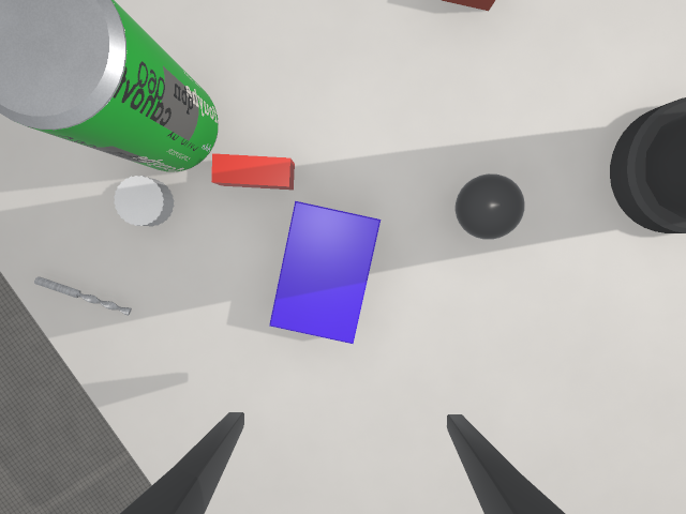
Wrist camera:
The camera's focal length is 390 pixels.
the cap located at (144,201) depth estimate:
26cm
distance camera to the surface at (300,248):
25cm
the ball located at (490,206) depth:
23cm
